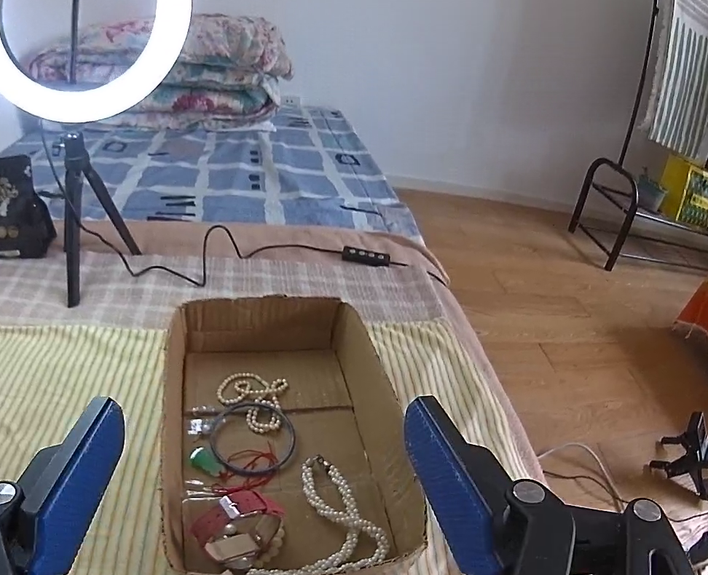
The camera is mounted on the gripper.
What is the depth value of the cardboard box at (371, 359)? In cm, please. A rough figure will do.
Maybe 38 centimetres.
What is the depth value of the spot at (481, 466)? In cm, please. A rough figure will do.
Maybe 9 centimetres.
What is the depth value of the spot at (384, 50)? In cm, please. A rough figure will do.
Maybe 152 centimetres.
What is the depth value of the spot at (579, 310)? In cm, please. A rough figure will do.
Maybe 130 centimetres.
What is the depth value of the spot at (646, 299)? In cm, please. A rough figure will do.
Maybe 147 centimetres.
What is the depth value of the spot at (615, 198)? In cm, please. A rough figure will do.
Maybe 163 centimetres.
